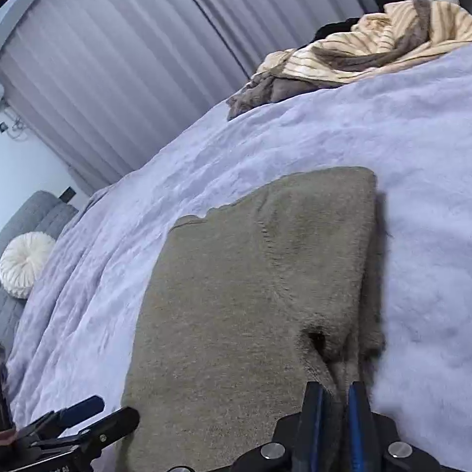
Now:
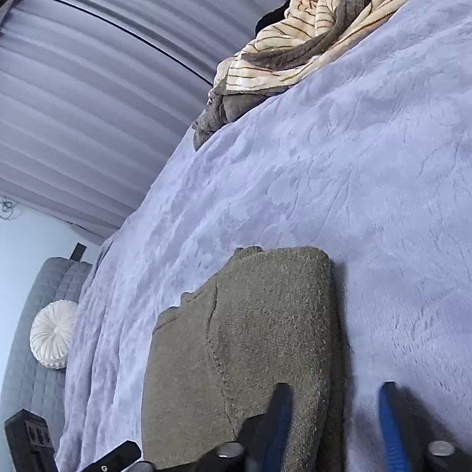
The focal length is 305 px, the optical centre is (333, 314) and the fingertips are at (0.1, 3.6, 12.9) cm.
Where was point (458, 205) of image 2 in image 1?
out of view
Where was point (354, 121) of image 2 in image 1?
[405, 113]
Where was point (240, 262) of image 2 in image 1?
[295, 176]
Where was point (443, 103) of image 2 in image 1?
out of view
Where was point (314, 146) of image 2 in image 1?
[368, 123]
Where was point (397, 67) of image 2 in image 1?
[446, 86]
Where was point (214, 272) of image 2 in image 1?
[260, 187]
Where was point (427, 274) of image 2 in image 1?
[453, 191]
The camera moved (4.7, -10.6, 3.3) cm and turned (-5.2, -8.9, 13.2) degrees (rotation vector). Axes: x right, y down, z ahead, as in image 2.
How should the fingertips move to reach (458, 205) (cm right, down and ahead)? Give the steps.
In image 1: out of view, so can't triangulate
Depth ≈ 13.1 cm
Right of the camera ≈ 6.0 cm
Down from the camera ≈ -5.3 cm
From the fingertips = (right, down, depth) − fingertips = (6.0, -5.3, 13.1) − (0.1, 3.6, 12.9) = (5.9, -8.9, 0.2) cm
Is that point where the fingertips would close? no
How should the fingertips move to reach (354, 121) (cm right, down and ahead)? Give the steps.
In image 1: (405, 113)
Lens distortion: too large to triangulate
Depth ≈ 20.7 cm
Right of the camera ≈ 1.7 cm
Down from the camera ≈ -15.4 cm
From the fingertips = (right, down, depth) − fingertips = (1.7, -15.4, 20.7) − (0.1, 3.6, 12.9) = (1.6, -19.0, 7.8) cm
Is that point where the fingertips would close? no
